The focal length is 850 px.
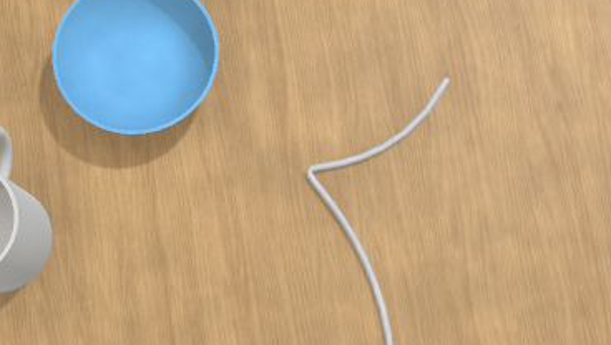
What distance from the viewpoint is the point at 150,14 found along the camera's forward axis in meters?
0.727

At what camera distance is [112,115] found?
27.68 inches

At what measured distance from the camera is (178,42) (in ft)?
2.388

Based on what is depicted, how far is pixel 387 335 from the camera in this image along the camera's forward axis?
0.676 metres

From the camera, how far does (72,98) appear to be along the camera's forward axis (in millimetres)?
686
